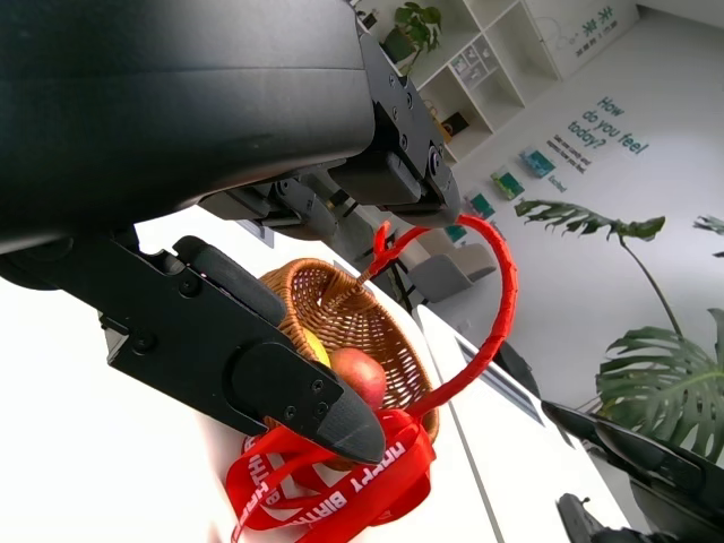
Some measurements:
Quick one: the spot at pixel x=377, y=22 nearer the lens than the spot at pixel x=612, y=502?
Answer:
no
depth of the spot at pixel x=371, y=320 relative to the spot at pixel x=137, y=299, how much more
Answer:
362 mm
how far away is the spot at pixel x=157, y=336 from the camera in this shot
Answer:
87 mm
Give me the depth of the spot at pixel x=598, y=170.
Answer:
3178 mm
